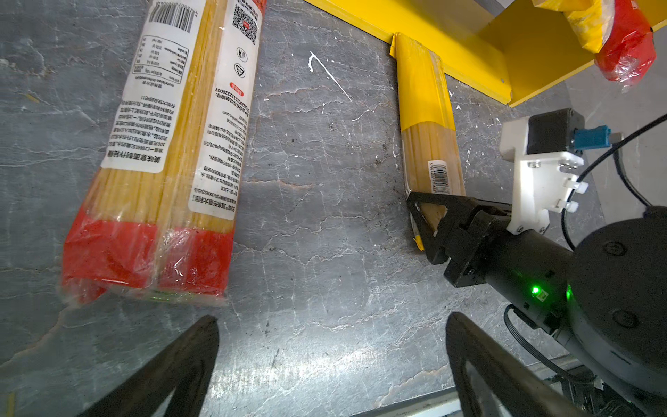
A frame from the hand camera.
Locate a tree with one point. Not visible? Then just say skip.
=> skip
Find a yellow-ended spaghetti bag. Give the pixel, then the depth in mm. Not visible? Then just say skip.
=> (427, 119), 286 mm
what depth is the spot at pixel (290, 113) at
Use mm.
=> 237 mm
